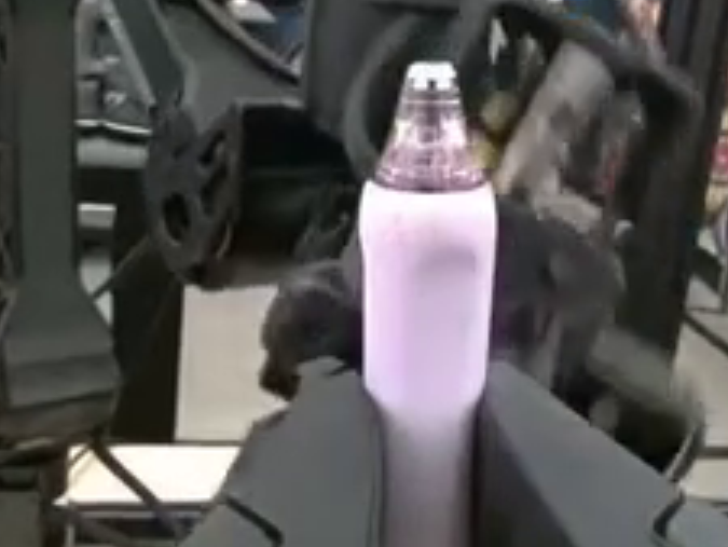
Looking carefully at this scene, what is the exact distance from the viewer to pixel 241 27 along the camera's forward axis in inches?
16.53

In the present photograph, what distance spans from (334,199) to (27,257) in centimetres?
25.9

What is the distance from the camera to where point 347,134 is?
31.5cm

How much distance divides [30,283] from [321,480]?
50.1cm

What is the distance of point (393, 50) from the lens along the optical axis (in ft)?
1.013

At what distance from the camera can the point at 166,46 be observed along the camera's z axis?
1.323ft

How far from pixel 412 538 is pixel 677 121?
19.0 cm

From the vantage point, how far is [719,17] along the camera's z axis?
1.878ft

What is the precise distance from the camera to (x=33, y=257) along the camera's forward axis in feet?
1.796

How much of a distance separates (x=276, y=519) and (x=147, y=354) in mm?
996

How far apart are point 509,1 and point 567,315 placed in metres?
0.073

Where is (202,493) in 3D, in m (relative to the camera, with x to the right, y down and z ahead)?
(-0.112, 0.149, 0.720)

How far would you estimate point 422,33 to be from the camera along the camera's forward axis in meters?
0.308

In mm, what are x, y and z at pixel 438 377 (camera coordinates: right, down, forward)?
(6, 9, 93)

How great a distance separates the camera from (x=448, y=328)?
91 mm

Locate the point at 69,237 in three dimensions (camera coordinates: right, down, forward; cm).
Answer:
(-15.9, -2.0, 55.7)

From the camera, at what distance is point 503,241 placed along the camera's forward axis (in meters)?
0.230
